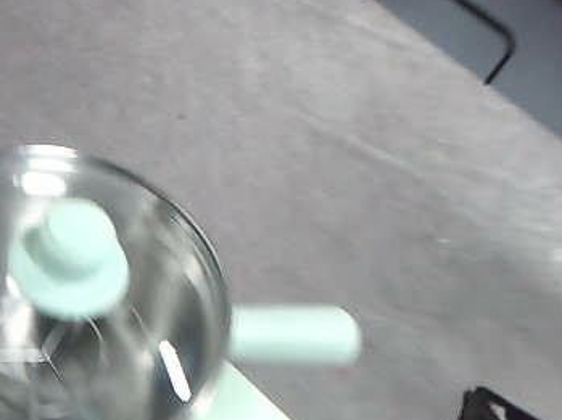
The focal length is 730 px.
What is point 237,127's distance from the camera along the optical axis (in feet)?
2.152

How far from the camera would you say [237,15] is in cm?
77.1

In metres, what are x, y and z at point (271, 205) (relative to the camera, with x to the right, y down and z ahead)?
(-0.008, -0.004, 0.610)

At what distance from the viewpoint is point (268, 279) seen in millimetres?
557

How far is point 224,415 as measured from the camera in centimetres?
40.4

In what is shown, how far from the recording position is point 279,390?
0.498 metres

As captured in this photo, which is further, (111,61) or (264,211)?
(111,61)

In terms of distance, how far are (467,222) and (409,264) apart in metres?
0.098

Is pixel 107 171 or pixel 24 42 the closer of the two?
pixel 107 171

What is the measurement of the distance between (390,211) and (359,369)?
17.5cm

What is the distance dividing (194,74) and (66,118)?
143 mm

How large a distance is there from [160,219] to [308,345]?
0.103 metres

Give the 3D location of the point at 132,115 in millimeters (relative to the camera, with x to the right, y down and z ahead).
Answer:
(-125, -80, 615)

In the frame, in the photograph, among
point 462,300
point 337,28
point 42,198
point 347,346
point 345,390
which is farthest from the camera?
point 337,28

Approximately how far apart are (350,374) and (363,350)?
26 mm

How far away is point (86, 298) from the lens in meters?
0.292

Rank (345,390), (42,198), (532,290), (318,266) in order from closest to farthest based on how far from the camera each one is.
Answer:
1. (42,198)
2. (345,390)
3. (318,266)
4. (532,290)

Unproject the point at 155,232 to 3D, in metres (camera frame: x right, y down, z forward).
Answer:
(-0.063, 0.011, 0.363)

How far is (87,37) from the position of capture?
65.5cm

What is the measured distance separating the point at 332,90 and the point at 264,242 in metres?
0.232

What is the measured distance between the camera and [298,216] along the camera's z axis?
24.20 inches

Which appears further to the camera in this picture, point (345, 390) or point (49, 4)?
point (49, 4)

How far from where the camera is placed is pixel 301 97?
0.721 m
